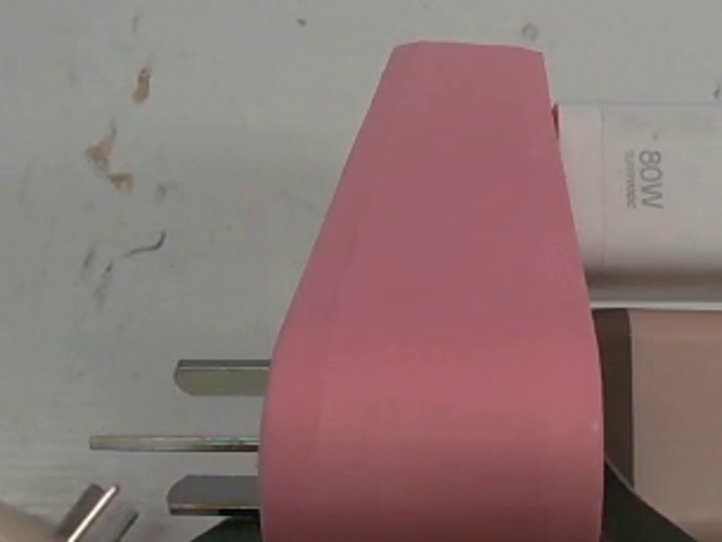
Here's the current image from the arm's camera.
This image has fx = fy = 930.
Q1. how far apart the white charger @ (720, 197) and the surface at (609, 505)
Answer in centimetres.
A1. It's about 6.8 cm.

Q2. how far apart the socket @ (436, 422) and the surface at (13, 351)
Answer in centimetres.
A2. It's about 28.3 cm.

Q3. how far apart the surface at (327, 384) and the surface at (176, 117)
Answer in centimetres.
A3. It's about 30.2 cm.

Q4. how far apart the surface at (498, 136) and the surface at (389, 271)
Answer in centimetres.
A4. It's about 4.4 cm.

Q5. What distance separates the socket @ (436, 422) from the camera (centimetres)?
A5. Close to 8.3 cm.

Q6. What depth does the camera see the white charger @ (720, 197) at (centimetres)?
A6. I'd estimate 14.8 cm.

Q7. distance camera the surface at (13, 351)
Answer in centimetres.
A7. Close to 33.6 cm.

Q8. distance camera the surface at (609, 505)
Answer in centimetres.
A8. Roughly 10.3 cm.

